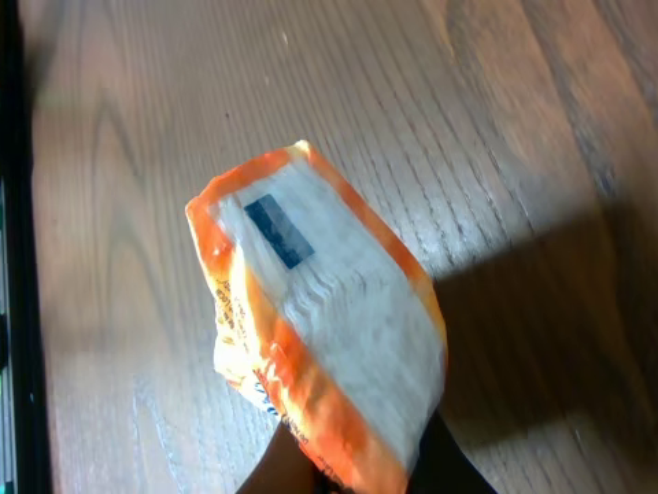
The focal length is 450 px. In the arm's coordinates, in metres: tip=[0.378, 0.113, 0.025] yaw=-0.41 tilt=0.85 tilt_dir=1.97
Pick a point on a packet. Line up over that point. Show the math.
Packet: at (332, 340)
Going straight down, the gripper lands at: (436, 382)
Gap right in the image ≈ 0.020 m (measured in the arm's xy plane; from this camera angle, the point appears left of the landing spot)
Gap up in the image ≈ 0.017 m
Image right, in the arm's axes = (cos(yaw), sin(yaw)) = (cos(-0.41), sin(-0.41)) = (0.917, -0.399)
Image up, in the arm's axes = (-sin(yaw), cos(yaw)) = (0.399, 0.917)
Move = gap right × image right + gap up × image up = 0.020 × (0.917, -0.399) + 0.017 × (0.399, 0.917) = (0.025, 0.008) m
Target = tip + move = (0.378, 0.113) + (0.025, 0.008) = (0.403, 0.121) m
Length of the move = √(0.025² + 0.008²) = 0.026 m
Lined up to begin with (within 0.02 m)? 0.026 ≥ 0.02, so no
